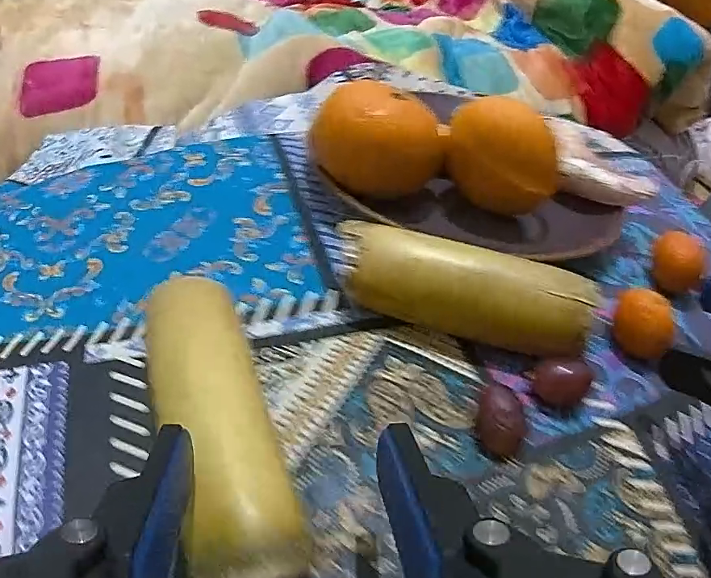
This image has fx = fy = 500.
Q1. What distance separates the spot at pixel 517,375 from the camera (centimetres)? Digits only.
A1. 19.5

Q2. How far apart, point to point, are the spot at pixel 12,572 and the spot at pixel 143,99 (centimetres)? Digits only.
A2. 47.6

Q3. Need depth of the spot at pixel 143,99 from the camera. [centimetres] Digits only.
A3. 43.8

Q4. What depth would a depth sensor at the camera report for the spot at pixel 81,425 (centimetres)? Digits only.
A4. 15.5

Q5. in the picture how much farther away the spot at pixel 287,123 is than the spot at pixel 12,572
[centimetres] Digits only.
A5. 38.2

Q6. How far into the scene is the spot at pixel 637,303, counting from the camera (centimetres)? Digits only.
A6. 20.1

